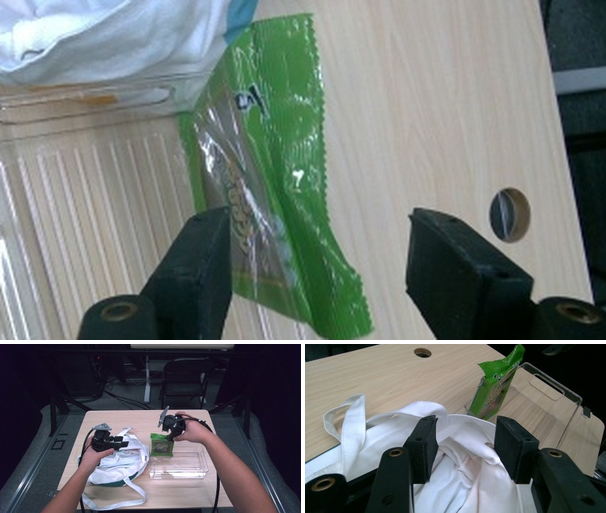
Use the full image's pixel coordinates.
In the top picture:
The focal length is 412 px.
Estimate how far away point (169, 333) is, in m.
0.073
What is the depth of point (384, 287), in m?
0.322
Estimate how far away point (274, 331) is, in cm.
29.3
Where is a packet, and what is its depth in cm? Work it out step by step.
Location: (272, 193)
Endpoints: (238, 36), (293, 318)
Apparent size = sqrt((293 - 238)**2 + (318 - 36)**2) = 287 px
True size ~ 10.6 cm
Distance = focal length * true size / apparent size = 412 * 10.6 / 287 = 15.2 cm
